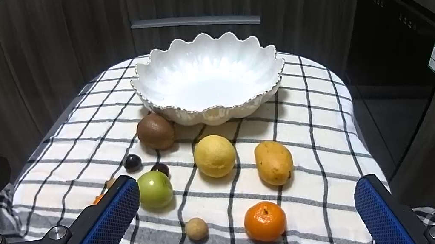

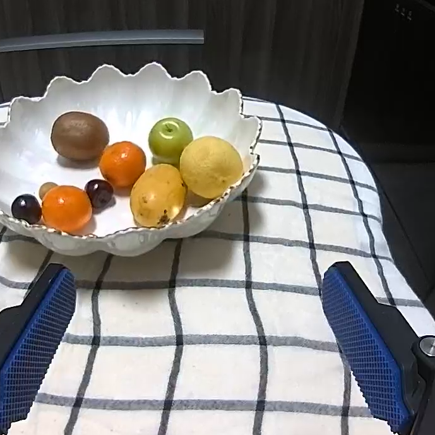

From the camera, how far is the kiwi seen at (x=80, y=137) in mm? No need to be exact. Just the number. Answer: 397
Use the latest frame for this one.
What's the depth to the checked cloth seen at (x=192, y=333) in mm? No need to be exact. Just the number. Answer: 271
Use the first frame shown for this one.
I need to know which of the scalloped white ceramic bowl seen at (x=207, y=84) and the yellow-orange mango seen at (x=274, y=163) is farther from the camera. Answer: scalloped white ceramic bowl
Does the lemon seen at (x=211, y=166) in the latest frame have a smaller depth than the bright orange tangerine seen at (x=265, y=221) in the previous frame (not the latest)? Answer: no
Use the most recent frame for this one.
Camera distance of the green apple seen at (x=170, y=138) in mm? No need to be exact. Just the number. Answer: 394
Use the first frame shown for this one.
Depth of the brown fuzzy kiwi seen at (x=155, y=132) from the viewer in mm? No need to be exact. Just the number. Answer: 371
